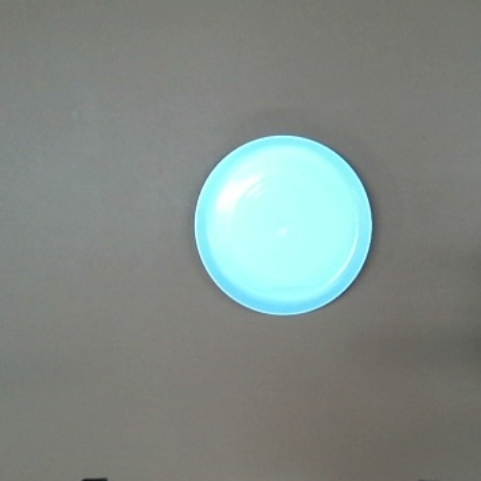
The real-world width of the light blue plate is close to 18.5 centimeters.
